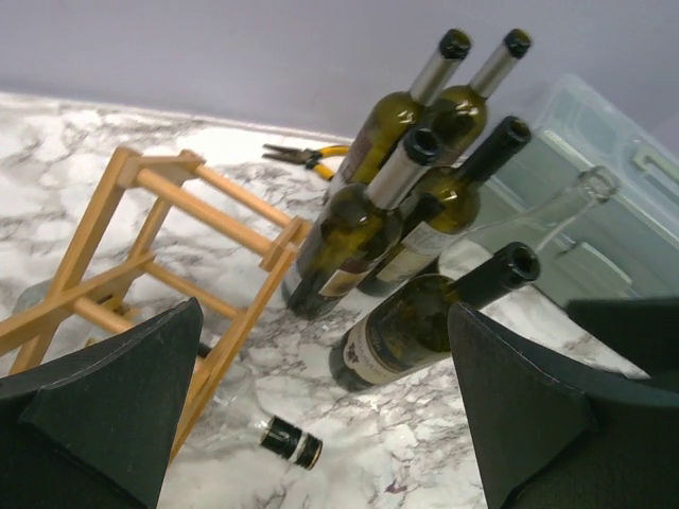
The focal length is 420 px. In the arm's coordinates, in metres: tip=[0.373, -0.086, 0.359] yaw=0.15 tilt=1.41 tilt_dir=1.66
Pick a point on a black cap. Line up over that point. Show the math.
Black cap: at (456, 42)
Where the gripper would land: (217, 435)
Error right in the picture ≈ 0.133 m
Error up in the picture ≈ 0.296 m
Picture right, in the arm's axes = (cos(yaw), sin(yaw)) = (cos(0.15), sin(0.15)) = (0.989, 0.149)
Picture up, in the arm's axes = (-sin(yaw), cos(yaw)) = (-0.149, 0.989)
Move = error right × picture right + error up × picture up = 0.133 × (0.989, 0.149) + 0.296 × (-0.149, 0.989) = (0.087, 0.313) m
Goal = tip + move = (0.373, -0.086) + (0.087, 0.313) = (0.460, 0.227) m
Distance to move = √(0.087² + 0.313²) = 0.325 m
Lined up already (within 0.02 m)? 0.325 ≥ 0.02, so no
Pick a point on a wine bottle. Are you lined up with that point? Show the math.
Wine bottle: at (428, 233)
Where the gripper would land: (217, 435)
Error right in the picture ≈ 0.165 m
Error up in the picture ≈ 0.178 m
Picture right, in the arm's axes = (cos(yaw), sin(yaw)) = (cos(0.15), sin(0.15)) = (0.989, 0.149)
Picture up, in the arm's axes = (-sin(yaw), cos(yaw)) = (-0.149, 0.989)
Move = error right × picture right + error up × picture up = 0.165 × (0.989, 0.149) + 0.178 × (-0.149, 0.989) = (0.137, 0.201) m
Goal = tip + move = (0.373, -0.086) + (0.137, 0.201) = (0.510, 0.115) m
Distance to move = √(0.137² + 0.201²) = 0.243 m
Lined up (within 0.02 m)? 0.243 ≥ 0.02, so no
